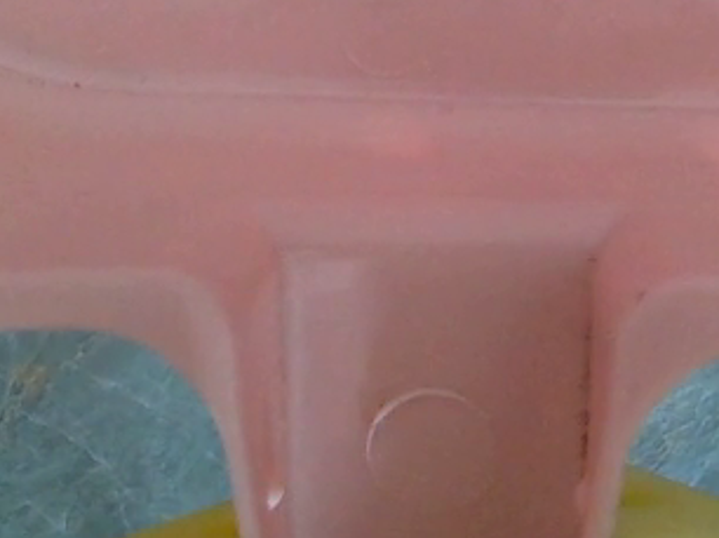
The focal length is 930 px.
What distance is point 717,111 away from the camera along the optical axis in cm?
7.7

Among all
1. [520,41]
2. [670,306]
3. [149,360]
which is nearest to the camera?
[670,306]

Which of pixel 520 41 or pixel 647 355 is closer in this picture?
pixel 647 355

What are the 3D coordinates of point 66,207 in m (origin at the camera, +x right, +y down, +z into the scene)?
(-0.021, -0.005, 0.068)

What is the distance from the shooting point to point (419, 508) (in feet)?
0.221

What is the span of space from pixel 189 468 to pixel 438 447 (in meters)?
0.211

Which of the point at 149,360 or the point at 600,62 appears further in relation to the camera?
the point at 149,360

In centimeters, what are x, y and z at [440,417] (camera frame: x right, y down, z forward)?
(0.6, 1.0, 6.5)

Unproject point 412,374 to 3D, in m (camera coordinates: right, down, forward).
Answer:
(0.004, 0.007, 0.064)

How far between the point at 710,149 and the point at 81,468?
0.751 ft

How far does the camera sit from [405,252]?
0.202 ft

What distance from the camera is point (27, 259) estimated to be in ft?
0.199

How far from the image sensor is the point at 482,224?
62 millimetres

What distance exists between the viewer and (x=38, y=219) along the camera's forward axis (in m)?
0.066

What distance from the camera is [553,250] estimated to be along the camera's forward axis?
2.41 inches

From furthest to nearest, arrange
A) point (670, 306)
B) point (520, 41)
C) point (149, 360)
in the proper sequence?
point (149, 360) → point (520, 41) → point (670, 306)

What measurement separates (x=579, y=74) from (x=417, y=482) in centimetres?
3.8

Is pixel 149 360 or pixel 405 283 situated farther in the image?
pixel 149 360

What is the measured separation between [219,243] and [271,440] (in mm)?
14

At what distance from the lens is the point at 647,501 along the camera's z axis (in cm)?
7.8

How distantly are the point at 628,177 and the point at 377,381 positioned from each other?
25mm

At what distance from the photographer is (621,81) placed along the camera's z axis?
0.260 feet
